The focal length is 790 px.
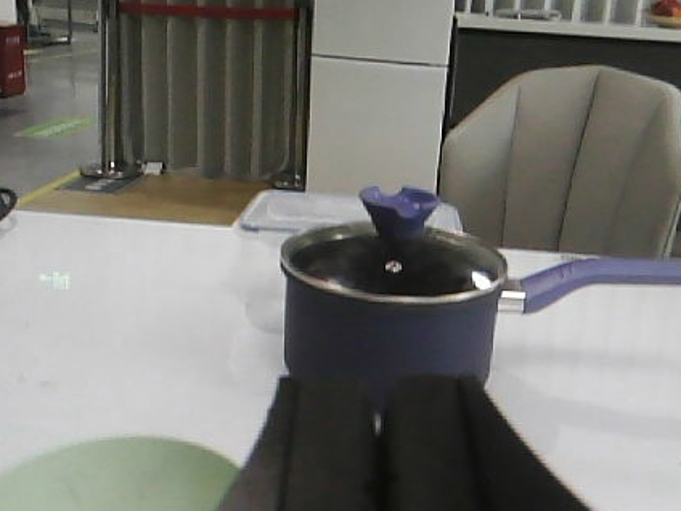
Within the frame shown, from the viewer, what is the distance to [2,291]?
0.750 m

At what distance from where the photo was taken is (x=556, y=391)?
2.041 feet

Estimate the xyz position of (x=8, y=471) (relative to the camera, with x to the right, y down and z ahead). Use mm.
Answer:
(-160, 104, 395)

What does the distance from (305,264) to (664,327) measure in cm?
38.6

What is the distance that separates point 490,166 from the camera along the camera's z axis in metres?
1.594

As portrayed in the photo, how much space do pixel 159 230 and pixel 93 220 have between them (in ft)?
0.284

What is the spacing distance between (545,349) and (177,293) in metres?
0.349

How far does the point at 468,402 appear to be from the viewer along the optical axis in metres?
0.107

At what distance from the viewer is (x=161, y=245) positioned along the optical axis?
2.966ft

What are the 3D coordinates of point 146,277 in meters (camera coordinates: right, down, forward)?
(-0.196, 0.022, 0.809)

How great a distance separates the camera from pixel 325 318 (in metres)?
0.557

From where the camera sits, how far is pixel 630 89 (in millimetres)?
1491

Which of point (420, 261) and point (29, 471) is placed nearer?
point (29, 471)

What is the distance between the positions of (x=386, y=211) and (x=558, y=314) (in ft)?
0.934

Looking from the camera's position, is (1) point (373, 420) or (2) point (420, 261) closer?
(1) point (373, 420)

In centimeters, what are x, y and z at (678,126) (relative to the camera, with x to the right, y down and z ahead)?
(61.2, -23.4, 141.3)

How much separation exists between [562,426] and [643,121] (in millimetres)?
1050

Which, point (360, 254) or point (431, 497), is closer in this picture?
point (431, 497)

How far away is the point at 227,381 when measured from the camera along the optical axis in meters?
0.606

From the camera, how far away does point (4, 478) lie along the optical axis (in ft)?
1.289

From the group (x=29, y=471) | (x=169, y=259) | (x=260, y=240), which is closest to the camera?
(x=29, y=471)

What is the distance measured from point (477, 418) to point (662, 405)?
1.848ft

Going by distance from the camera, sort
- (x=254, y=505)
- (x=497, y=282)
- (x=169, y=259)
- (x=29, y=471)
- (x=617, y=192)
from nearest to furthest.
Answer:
1. (x=254, y=505)
2. (x=29, y=471)
3. (x=497, y=282)
4. (x=169, y=259)
5. (x=617, y=192)
